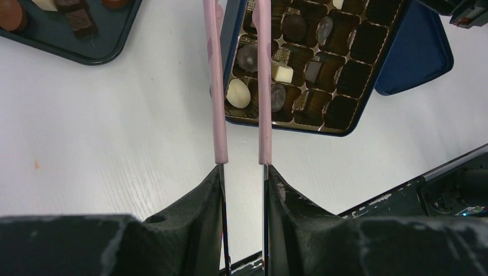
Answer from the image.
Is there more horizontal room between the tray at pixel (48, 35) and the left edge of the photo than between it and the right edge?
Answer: No
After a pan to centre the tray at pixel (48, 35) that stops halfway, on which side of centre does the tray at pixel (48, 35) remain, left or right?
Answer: Left
